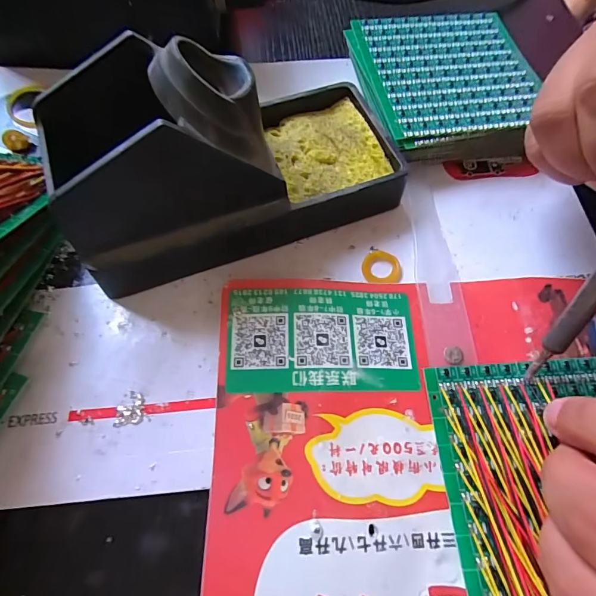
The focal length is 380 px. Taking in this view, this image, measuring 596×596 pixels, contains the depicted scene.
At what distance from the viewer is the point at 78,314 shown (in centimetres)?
17.0

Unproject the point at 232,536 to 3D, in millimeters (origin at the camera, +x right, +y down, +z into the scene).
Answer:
(-23, 83, 131)

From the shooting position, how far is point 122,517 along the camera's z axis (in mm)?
137

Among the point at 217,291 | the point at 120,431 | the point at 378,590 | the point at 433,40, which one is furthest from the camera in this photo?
the point at 433,40

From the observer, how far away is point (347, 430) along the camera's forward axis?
0.483 feet

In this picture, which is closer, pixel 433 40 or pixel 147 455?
pixel 147 455

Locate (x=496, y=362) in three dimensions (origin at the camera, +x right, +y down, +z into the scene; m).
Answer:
(0.084, 0.027, 0.160)

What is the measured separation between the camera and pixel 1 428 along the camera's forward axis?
149mm

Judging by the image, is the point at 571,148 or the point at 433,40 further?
the point at 433,40

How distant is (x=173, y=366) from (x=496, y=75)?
23.2 centimetres

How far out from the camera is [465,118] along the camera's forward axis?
19.5 centimetres

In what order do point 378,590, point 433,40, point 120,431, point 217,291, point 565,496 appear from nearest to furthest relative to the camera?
point 565,496 < point 378,590 < point 120,431 < point 217,291 < point 433,40

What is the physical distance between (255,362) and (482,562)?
107mm

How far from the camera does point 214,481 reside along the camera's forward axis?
14.0 centimetres

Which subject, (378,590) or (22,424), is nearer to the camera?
(378,590)

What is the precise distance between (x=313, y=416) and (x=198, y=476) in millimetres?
49

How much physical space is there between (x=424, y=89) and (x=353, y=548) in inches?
8.69

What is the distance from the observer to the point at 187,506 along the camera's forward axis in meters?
0.139

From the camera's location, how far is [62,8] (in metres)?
0.206

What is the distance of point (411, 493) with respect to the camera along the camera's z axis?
5.52 inches

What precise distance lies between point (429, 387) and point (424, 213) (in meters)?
0.092

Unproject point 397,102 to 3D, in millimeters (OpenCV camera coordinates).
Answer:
(53, -104, 199)
